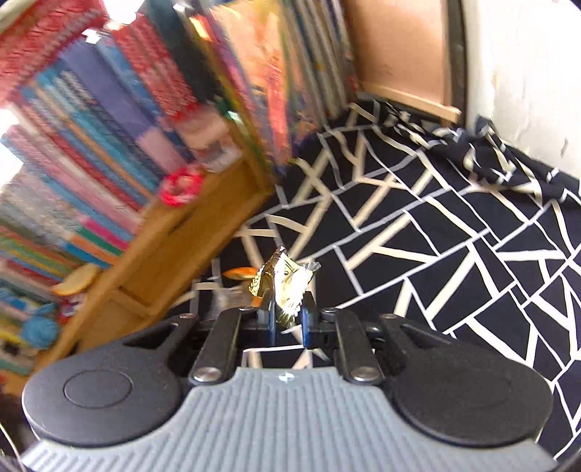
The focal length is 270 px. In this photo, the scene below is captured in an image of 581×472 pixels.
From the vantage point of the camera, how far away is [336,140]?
1.149 feet

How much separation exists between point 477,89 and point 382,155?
17.3cm

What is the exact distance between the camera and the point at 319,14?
0.275m

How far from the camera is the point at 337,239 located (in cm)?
29.6

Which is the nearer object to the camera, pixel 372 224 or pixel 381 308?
pixel 381 308

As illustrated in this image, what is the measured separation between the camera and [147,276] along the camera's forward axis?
0.981 feet

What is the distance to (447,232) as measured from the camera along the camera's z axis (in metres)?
0.249

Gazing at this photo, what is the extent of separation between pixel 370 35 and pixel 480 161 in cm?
22.2

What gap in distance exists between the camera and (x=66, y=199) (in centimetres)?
21.5

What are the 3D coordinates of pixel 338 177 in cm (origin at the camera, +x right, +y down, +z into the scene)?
(6.8, -7.0, 34.6)

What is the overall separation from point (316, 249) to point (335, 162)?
0.417 ft

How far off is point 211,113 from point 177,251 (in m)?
0.173

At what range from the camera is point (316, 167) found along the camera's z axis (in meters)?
0.346

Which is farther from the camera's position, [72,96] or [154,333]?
[72,96]

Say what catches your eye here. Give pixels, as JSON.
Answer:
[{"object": "gold foil wrapper", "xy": [287, 283]}]

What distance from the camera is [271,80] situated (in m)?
0.284

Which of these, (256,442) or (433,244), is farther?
(433,244)

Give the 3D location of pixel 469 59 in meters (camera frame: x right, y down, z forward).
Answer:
(0.234, -0.219, 0.234)
